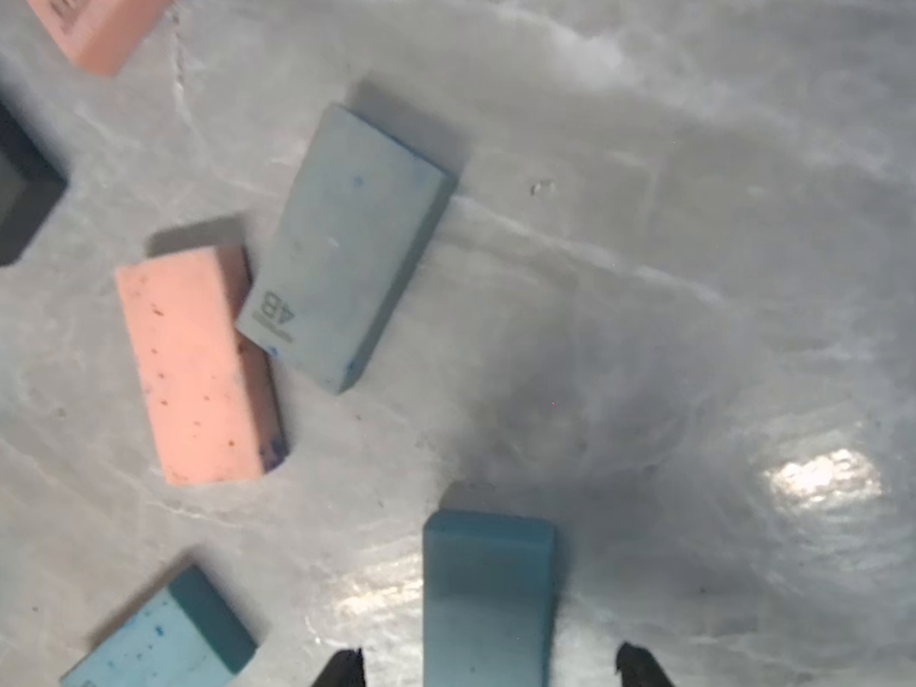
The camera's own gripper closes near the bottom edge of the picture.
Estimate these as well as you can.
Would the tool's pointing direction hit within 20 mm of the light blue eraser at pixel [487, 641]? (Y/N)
Y
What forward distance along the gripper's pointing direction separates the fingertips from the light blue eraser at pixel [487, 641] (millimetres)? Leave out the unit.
15
